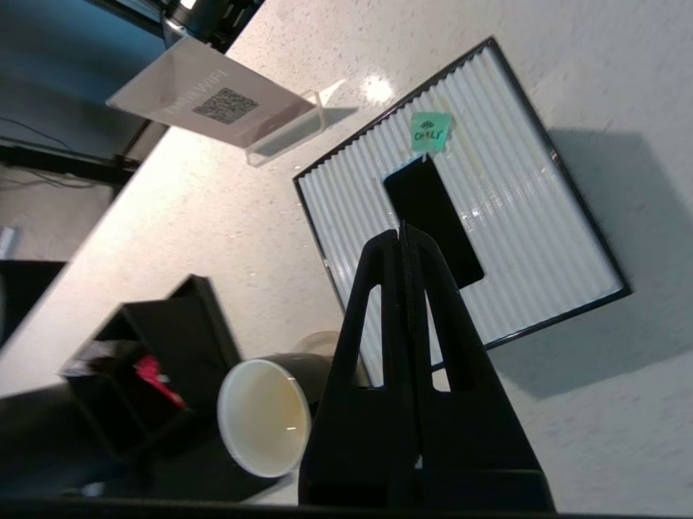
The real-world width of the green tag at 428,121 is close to 1.8 cm.
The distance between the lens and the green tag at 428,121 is 23.2 cm.
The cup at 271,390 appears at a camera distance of 39.2 cm.
